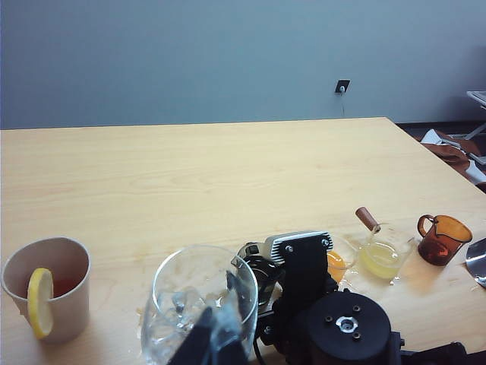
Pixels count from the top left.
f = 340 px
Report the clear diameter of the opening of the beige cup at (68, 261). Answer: ~7.0 cm
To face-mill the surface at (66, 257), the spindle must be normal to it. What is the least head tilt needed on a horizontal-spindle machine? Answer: ~9 deg
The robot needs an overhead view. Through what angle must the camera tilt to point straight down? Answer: ~53 deg
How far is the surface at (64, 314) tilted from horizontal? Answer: ~82 deg
